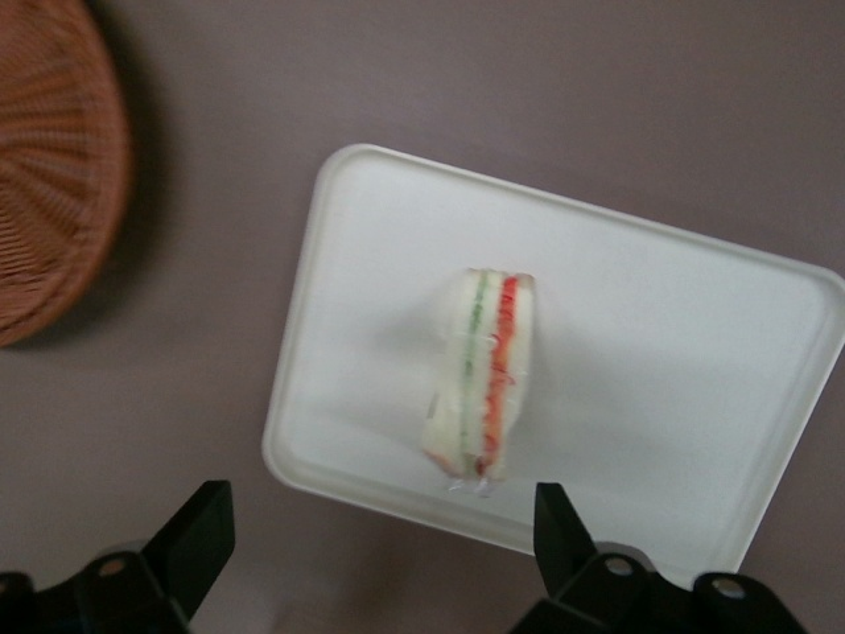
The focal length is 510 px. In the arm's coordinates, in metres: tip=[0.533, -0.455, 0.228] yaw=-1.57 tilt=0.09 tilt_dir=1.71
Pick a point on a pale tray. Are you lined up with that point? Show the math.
Pale tray: pixel (660, 317)
Where the gripper would land: (433, 342)
Error right in the image: about 0.161 m
Error up in the image: about 0.019 m
Image right, in the arm's axes = (cos(yaw), sin(yaw)) = (cos(-1.57), sin(-1.57)) = (0.001, -1.000)
Image up, in the arm's axes = (-sin(yaw), cos(yaw)) = (1.000, 0.001)
Move = error right * image right + error up * image up = 0.161 * (0.001, -1.000) + 0.019 * (1.000, 0.001) = (0.019, -0.161) m
Goal = tip + move = (0.533, -0.455) + (0.019, -0.161) = (0.552, -0.616) m
Length of the move = sqrt(0.019^2 + (-0.161)^2) = 0.162 m
Lined up (within 0.02 m)? 0.162 >= 0.02, so no
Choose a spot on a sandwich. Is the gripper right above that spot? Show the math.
Sandwich: pixel (481, 375)
Where the gripper would land: (433, 342)
Error right in the image: about 0.034 m
Error up in the image: about -0.007 m
Image right, in the arm's axes = (cos(yaw), sin(yaw)) = (cos(-1.57), sin(-1.57)) = (0.001, -1.000)
Image up, in the arm's axes = (-sin(yaw), cos(yaw)) = (1.000, 0.001)
Move = error right * image right + error up * image up = 0.034 * (0.001, -1.000) + (-0.007) * (1.000, 0.001) = (-0.007, -0.034) m
Goal = tip + move = (0.533, -0.455) + (-0.007, -0.034) = (0.526, -0.489) m
Length of the move = sqrt((-0.007)^2 + (-0.034)^2) = 0.035 m
Lined up (within 0.02 m)? 0.035 >= 0.02, so no
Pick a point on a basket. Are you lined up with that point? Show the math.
Basket: pixel (54, 171)
Where the gripper would land: (433, 342)
Error right in the image: about -0.267 m
Error up in the image: about 0.126 m
Image right, in the arm's axes = (cos(yaw), sin(yaw)) = (cos(-1.57), sin(-1.57)) = (0.001, -1.000)
Image up, in the arm's axes = (-sin(yaw), cos(yaw)) = (1.000, 0.001)
Move = error right * image right + error up * image up = -0.267 * (0.001, -1.000) + 0.126 * (1.000, 0.001) = (0.126, 0.267) m
Goal = tip + move = (0.533, -0.455) + (0.126, 0.267) = (0.659, -0.188) m
Length of the move = sqrt(0.126^2 + 0.267^2) = 0.295 m
Lined up (within 0.02 m)? 0.295 >= 0.02, so no
